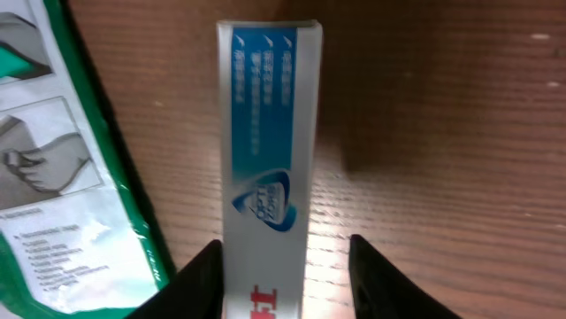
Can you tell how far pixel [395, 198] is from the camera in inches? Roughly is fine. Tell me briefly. Its depth is about 5 in.
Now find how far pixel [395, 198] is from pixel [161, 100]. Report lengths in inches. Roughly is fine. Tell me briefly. 4 in or so.
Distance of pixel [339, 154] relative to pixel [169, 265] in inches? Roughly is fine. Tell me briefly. Roughly 4 in.
